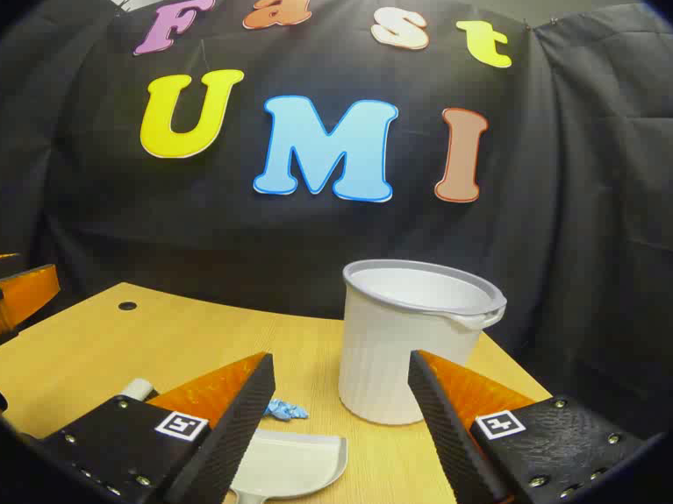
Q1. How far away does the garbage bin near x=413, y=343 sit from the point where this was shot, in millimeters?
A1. 287 millimeters

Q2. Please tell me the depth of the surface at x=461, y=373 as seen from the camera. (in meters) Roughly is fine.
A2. 0.11 meters

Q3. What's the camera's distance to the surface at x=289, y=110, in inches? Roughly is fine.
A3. 26 inches

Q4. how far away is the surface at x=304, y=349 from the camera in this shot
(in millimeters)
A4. 534 millimeters

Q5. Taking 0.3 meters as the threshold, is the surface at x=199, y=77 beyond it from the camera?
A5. yes

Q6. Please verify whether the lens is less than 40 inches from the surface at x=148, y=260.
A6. yes

